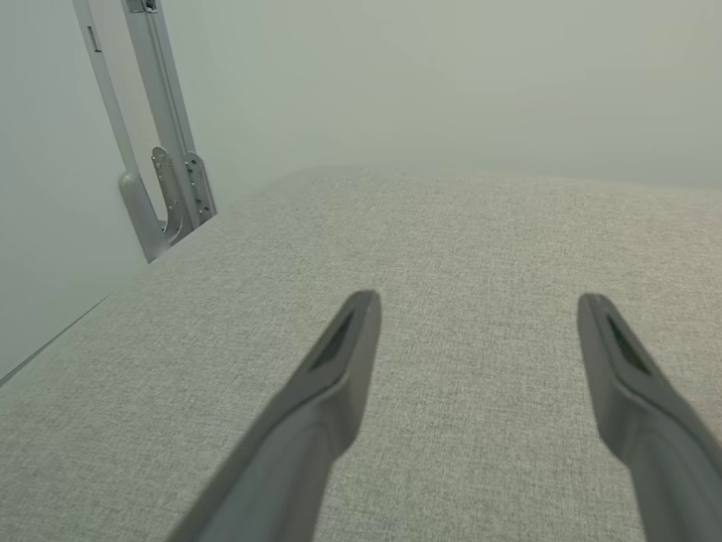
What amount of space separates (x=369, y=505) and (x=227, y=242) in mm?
269

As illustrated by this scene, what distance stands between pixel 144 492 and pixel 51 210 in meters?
0.659

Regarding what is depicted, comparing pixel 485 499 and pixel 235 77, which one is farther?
pixel 235 77

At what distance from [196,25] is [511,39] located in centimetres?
50.9

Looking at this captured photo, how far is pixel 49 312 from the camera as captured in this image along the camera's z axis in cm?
79.3

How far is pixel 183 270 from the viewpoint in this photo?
38.9 cm

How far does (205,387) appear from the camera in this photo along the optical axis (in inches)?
10.76

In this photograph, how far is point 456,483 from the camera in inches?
8.08

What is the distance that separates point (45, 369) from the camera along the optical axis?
0.319 meters

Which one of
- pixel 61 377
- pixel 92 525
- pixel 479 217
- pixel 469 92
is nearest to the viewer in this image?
pixel 92 525

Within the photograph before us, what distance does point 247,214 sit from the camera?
1.536 ft

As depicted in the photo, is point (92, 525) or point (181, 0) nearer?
point (92, 525)

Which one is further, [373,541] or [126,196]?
[126,196]

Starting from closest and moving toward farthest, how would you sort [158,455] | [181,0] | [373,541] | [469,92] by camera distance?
[373,541], [158,455], [469,92], [181,0]

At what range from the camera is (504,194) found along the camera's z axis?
43.3cm

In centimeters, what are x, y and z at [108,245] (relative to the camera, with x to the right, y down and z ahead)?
(-40.2, -4.2, 87.7)

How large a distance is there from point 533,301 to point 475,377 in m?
0.073

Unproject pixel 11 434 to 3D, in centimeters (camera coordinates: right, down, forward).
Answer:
(-17.3, 8.2, 27.3)

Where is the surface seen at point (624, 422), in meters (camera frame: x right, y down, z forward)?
(0.042, 0.024, 0.071)

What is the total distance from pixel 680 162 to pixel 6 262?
962 mm

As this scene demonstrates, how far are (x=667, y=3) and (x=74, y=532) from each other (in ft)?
2.619

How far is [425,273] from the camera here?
1.090 ft

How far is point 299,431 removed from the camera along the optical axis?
74mm
